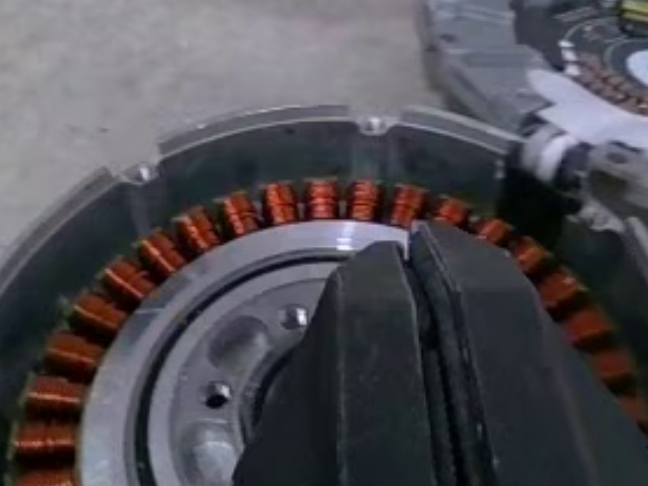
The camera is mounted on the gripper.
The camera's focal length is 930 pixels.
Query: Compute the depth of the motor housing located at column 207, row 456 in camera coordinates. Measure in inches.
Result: 4.4 in
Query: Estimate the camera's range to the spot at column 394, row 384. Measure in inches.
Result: 2.7 in
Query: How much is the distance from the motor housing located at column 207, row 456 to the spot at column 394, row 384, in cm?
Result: 4.9 cm
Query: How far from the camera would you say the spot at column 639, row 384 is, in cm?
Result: 11.9 cm
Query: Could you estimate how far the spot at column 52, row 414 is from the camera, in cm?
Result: 11.8 cm
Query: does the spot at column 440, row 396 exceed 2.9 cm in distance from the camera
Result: yes
